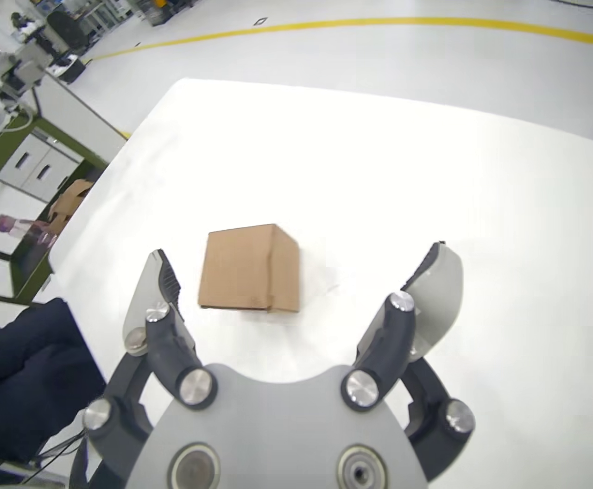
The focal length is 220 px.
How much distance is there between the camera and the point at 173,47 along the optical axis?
2.29 m

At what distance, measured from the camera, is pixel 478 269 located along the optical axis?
0.21 metres

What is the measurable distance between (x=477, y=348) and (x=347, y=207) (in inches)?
7.76

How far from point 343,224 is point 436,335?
8.32 inches

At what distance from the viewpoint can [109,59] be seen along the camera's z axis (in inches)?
116.26

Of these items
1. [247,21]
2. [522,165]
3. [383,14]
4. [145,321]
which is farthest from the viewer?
[247,21]

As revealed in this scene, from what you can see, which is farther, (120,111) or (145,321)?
(120,111)

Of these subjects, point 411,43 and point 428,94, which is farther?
point 411,43

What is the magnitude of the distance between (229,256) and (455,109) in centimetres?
34.5

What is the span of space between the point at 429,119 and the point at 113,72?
391.0 centimetres

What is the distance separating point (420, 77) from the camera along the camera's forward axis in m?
1.10

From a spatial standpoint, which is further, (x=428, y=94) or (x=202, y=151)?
(x=428, y=94)

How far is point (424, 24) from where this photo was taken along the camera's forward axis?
1.25 metres

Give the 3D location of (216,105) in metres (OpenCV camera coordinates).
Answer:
(-0.162, -0.284, 0.483)

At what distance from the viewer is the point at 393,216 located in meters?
0.26

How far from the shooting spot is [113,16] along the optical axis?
3124 mm

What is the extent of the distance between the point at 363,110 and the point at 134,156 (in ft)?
1.75

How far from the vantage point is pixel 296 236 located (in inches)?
11.70

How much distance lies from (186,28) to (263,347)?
3523 millimetres

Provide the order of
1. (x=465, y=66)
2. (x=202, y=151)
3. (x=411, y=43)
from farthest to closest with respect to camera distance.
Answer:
(x=411, y=43) → (x=465, y=66) → (x=202, y=151)

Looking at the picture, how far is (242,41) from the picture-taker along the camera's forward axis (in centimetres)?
184.3

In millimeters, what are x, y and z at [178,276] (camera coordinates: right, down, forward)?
(-175, 69, 347)

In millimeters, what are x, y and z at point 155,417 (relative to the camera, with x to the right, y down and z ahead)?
(-178, 246, 275)
